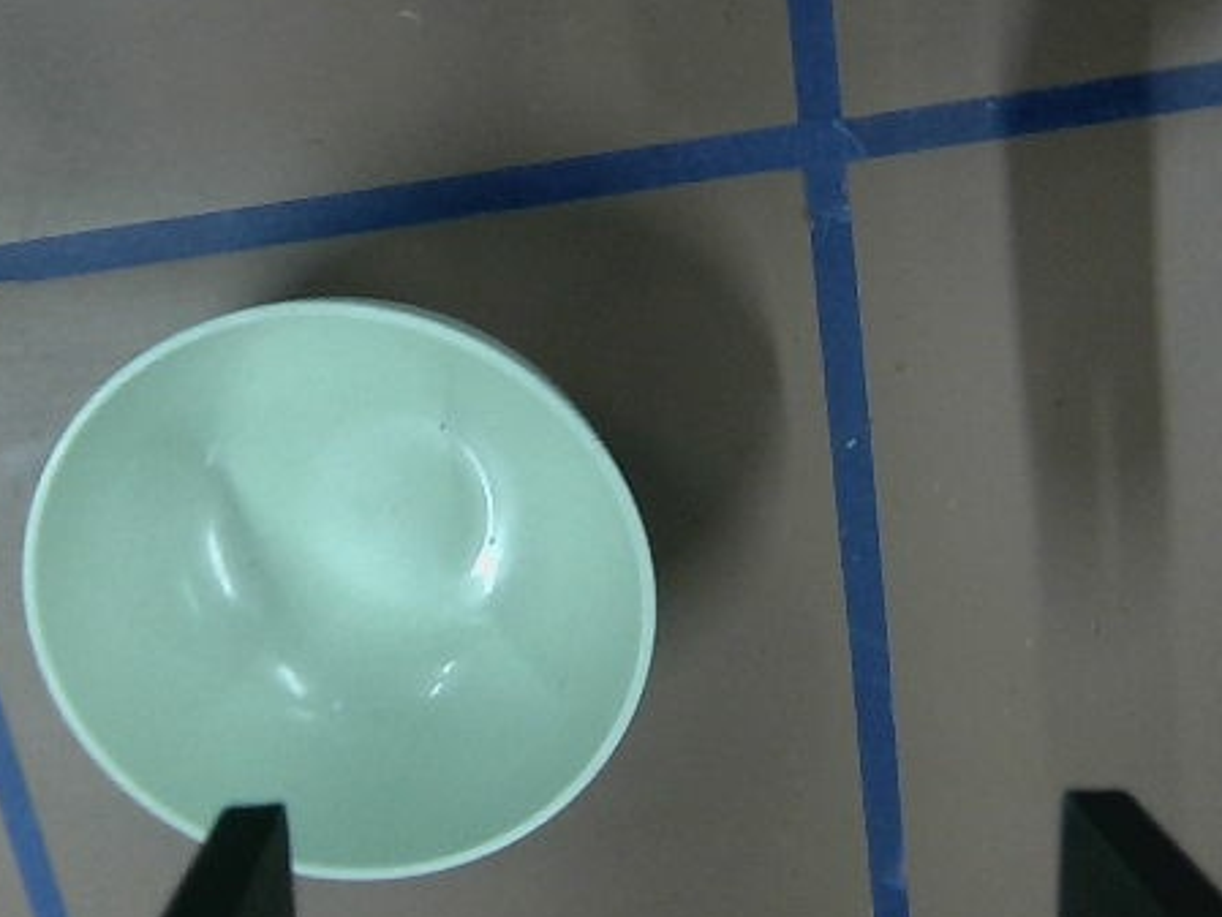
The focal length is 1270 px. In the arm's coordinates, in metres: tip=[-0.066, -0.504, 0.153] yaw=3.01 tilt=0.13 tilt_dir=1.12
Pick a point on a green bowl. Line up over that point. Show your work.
Green bowl: pixel (341, 572)
Spot straight below the gripper: (648, 450)
Offset right in the picture: about -0.079 m
Offset up in the picture: about -0.032 m
Picture right, in the arm's axes = (cos(yaw), sin(yaw)) = (cos(3.01), sin(3.01)) = (-0.991, 0.131)
Picture up, in the arm's axes = (-sin(yaw), cos(yaw)) = (-0.131, -0.991)
Move = offset right * picture right + offset up * picture up = -0.079 * (-0.991, 0.131) + (-0.032) * (-0.131, -0.991) = (0.082, 0.021) m
Target = tip + move = (-0.066, -0.504) + (0.082, 0.021) = (0.016, -0.483) m
Length of the move = sqrt(0.082^2 + 0.021^2) = 0.085 m
Lined up already (within 0.02 m)? 0.085 >= 0.02, so no
